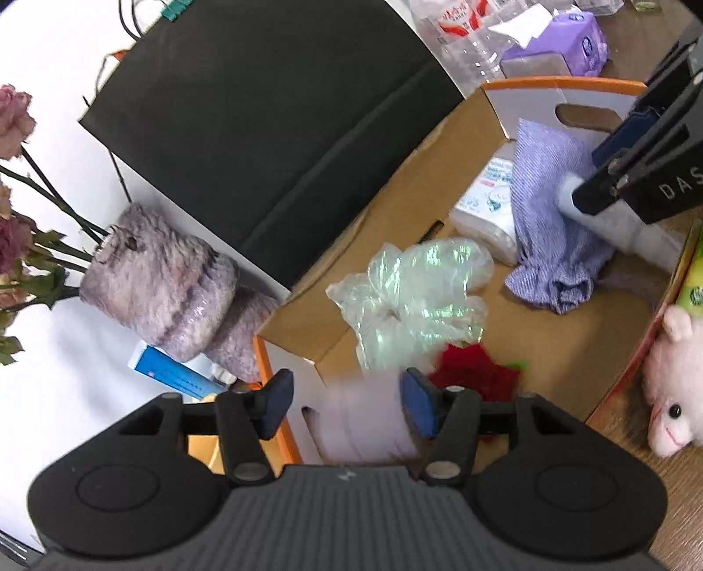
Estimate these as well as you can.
I'm curious how wide the iridescent plastic wrap near (411, 306) is. -> approx. 4.1 inches
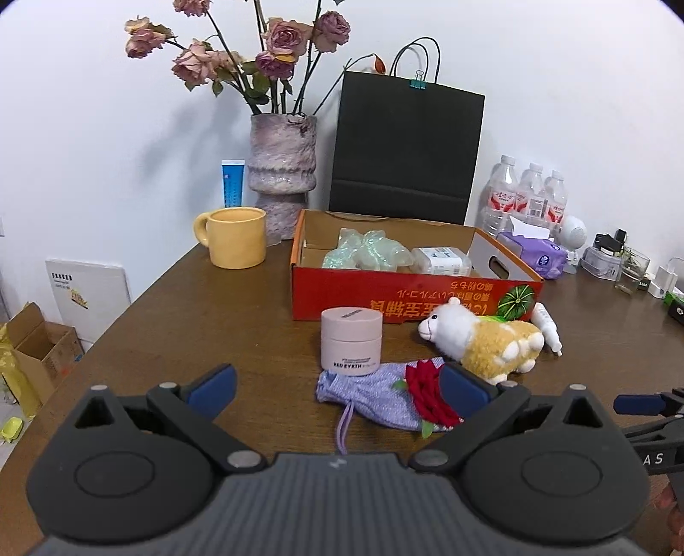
I'm curious how wide the purple vase is. -> approx. 5.0 inches
